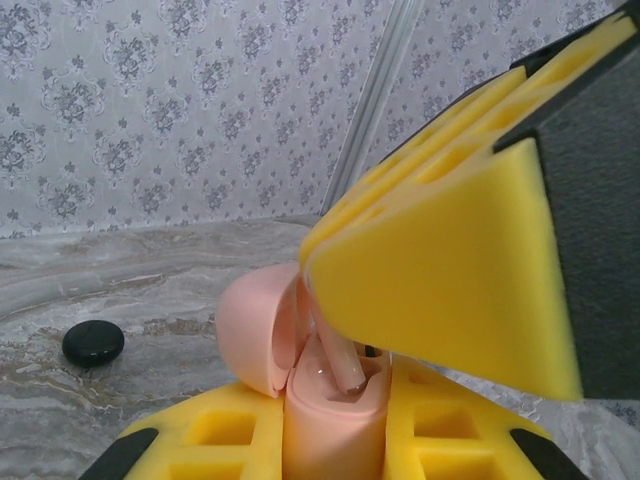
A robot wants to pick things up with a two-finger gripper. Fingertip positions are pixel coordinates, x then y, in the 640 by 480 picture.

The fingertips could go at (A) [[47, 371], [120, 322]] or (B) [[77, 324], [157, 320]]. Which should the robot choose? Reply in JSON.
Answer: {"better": "A", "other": "misses"}

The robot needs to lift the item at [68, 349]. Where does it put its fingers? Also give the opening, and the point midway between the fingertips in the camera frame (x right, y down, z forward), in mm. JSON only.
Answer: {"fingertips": [[47, 348], [135, 347]], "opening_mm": 71, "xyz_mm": [-206, 99, 357]}

